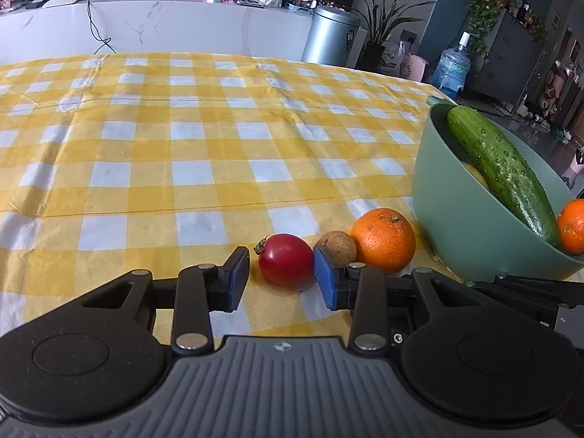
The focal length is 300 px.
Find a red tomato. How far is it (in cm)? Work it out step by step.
Pixel: (286, 260)
Opposite edges: (279, 233), (293, 286)
Size in the image = sqrt((293 - 279)^2 + (286 - 233)^2) = 55 px
Actual size ≈ 2.9 cm
Depth = focal length * actual size / size in the image = 300 * 2.9 / 55 = 15.8 cm
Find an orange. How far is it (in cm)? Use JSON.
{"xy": [385, 242], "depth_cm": 17.1}
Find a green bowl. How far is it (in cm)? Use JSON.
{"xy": [473, 233], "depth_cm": 15.8}
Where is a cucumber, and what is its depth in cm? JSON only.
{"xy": [514, 183], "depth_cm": 17.6}
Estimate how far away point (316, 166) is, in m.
0.261
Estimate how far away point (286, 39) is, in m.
1.599
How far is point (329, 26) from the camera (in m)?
1.391
